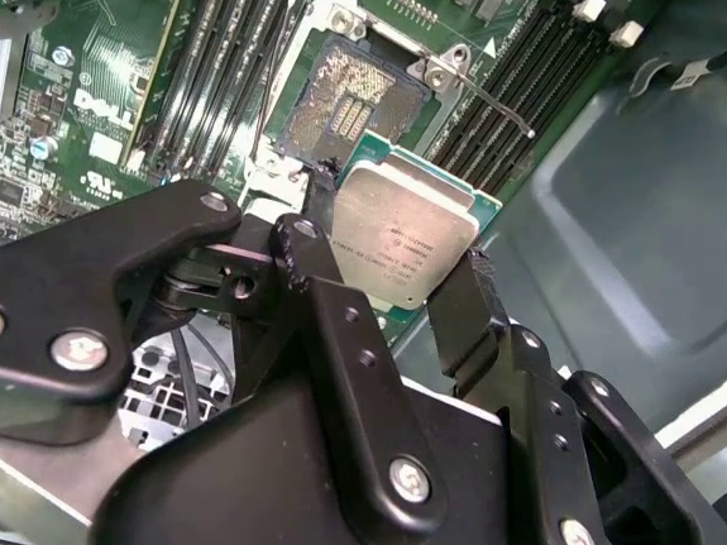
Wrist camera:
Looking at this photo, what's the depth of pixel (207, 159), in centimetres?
About 23.3 cm
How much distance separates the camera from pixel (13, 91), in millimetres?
About 213 mm
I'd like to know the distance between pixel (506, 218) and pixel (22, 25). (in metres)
About 0.215 m
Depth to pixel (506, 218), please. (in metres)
About 0.254 m
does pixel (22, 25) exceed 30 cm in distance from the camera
Nope
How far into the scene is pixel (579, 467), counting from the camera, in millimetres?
About 84 mm
